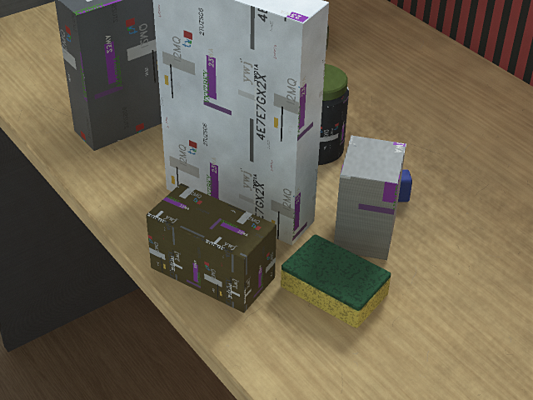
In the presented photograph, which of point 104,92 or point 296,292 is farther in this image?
point 104,92

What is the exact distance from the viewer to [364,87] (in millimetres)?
1369

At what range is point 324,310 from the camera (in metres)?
1.023

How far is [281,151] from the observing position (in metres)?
1.023

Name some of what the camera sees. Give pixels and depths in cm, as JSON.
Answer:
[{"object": "sponge", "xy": [336, 280], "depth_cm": 101.4}]

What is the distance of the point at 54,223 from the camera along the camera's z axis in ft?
5.999

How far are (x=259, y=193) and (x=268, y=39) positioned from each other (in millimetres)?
213

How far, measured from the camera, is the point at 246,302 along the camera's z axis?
3.329 ft

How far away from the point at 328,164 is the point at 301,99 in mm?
268

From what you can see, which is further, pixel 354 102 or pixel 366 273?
pixel 354 102

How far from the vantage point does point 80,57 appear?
45.12 inches

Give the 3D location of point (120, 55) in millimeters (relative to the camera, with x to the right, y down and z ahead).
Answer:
(-189, -187, 1178)

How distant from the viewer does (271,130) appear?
1.014 metres

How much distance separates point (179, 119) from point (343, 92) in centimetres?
21.9

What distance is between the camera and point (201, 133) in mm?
1082

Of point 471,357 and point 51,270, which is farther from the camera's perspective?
point 51,270

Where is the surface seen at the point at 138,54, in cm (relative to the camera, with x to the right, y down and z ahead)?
(-16.8, -19.1, 119.6)

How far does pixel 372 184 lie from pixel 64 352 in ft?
3.726
